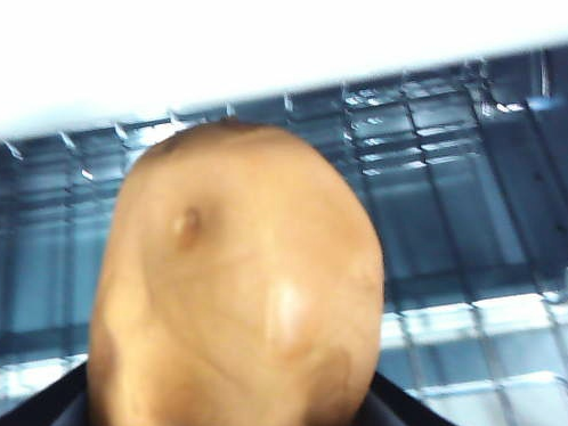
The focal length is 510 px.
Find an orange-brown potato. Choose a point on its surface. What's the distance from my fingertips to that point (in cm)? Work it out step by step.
Where the fingertips would meet: pixel (228, 362), depth ≈ 13.4 cm
Orange-brown potato: pixel (238, 308), depth ≈ 7.4 cm
Ahead = object depth − fingertip depth = 7.4 − 13.4 = -6.0 cm
Right of the fingertips ≈ 0.2 cm
Down from the fingertips ≈ -2.0 cm
Total distance = √(ahead² + right² + down²) = √((-6.0)² + 0.2² + (-2.0)²) = 6.3 cm
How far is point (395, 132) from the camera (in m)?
0.24
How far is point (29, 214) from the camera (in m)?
0.25
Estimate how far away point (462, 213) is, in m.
0.23
